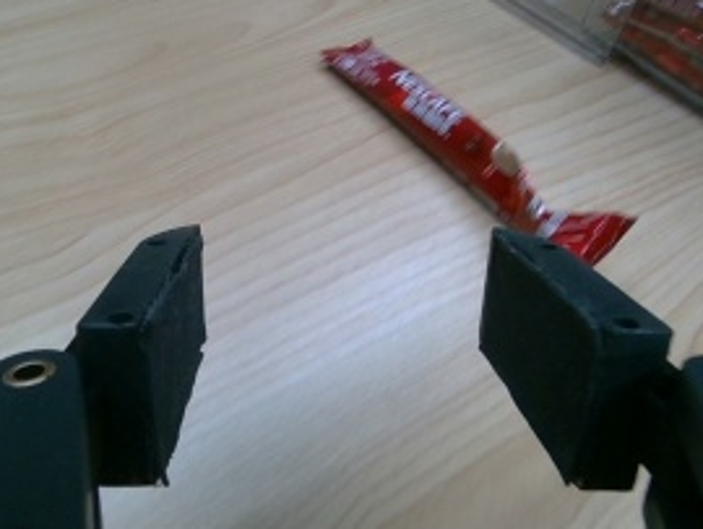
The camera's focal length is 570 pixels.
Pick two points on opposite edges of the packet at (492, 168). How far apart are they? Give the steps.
Real size: about 13.8 cm
Endpoints: (321, 53), (611, 248)
Size in the image = sqrt((611 - 321)^2 + (248 - 53)^2) = 349 px
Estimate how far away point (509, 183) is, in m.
0.19
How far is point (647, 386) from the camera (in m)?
0.07
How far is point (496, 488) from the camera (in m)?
0.14
